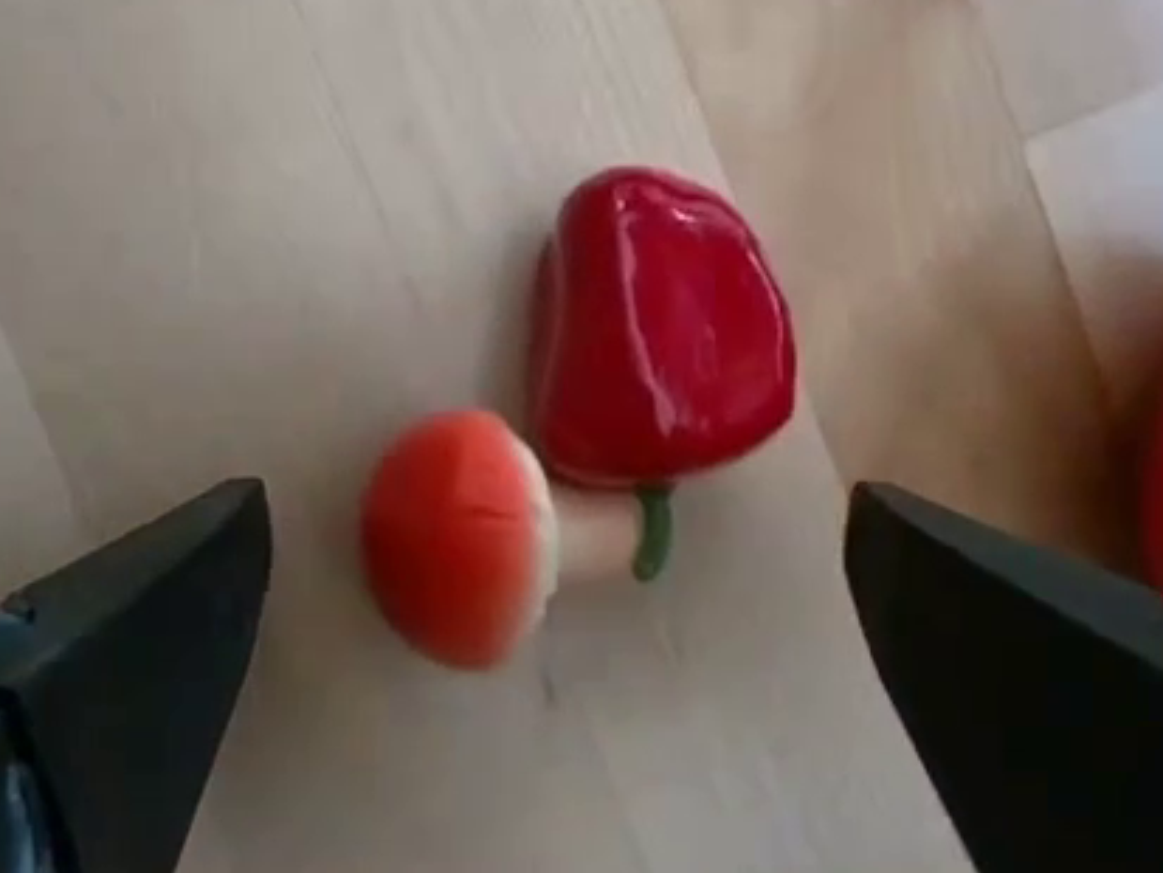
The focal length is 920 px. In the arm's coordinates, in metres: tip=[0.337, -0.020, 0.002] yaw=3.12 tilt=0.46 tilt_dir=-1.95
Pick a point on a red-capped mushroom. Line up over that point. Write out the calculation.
Red-capped mushroom: at (468, 539)
Where the gripper would land: (556, 532)
Offset right in the image ≈ -0.013 m
Offset up in the image ≈ 0.001 m
Image right, in the arm's axes = (cos(yaw), sin(yaw)) = (cos(3.12), sin(3.12)) = (-1.000, 0.022)
Image up, in the arm's axes = (-sin(yaw), cos(yaw)) = (-0.022, -1.000)
Move = offset right × image right + offset up × image up = -0.013 × (-1.000, 0.022) + 0.001 × (-0.022, -1.000) = (0.013, -0.001) m
Target = tip + move = (0.337, -0.020) + (0.013, -0.001) = (0.350, -0.021) m
Length of the move = √(0.013² + (-0.001)²) = 0.013 m
Already lined up (within 0.02 m)? 0.013 < 0.02, so yes
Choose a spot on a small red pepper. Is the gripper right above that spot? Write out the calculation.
Small red pepper: at (663, 330)
Where the gripper would land: (556, 532)
Offset right in the image ≈ 0.009 m
Offset up in the image ≈ 0.022 m
Image right, in the arm's axes = (cos(yaw), sin(yaw)) = (cos(3.12), sin(3.12)) = (-1.000, 0.022)
Image up, in the arm's axes = (-sin(yaw), cos(yaw)) = (-0.022, -1.000)
Move = offset right × image right + offset up × image up = 0.009 × (-1.000, 0.022) + 0.022 × (-0.022, -1.000) = (-0.009, -0.022) m
Target = tip + move = (0.337, -0.020) + (-0.009, -0.022) = (0.328, -0.042) m
Length of the move = √((-0.009)² + (-0.022)²) = 0.024 m
Lined up (within 0.02 m)? 0.024 ≥ 0.02, so no
